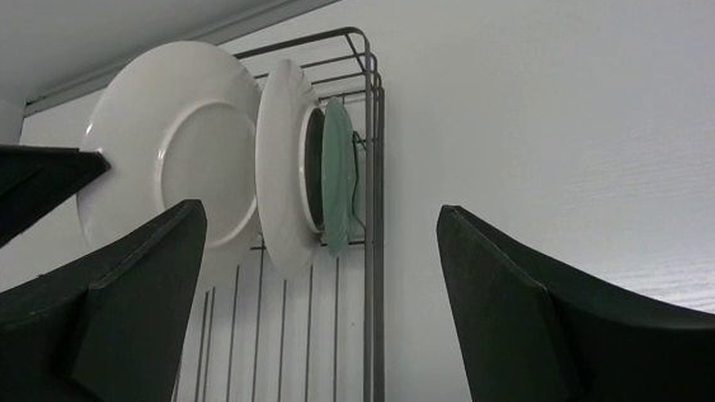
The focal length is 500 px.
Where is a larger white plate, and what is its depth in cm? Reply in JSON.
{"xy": [287, 99], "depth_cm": 41.4}
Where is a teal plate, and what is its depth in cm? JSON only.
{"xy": [338, 166], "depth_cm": 42.0}
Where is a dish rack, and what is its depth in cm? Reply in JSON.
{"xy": [285, 363], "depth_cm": 50.7}
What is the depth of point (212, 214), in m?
0.359
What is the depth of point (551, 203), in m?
0.452
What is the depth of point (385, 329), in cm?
47.6
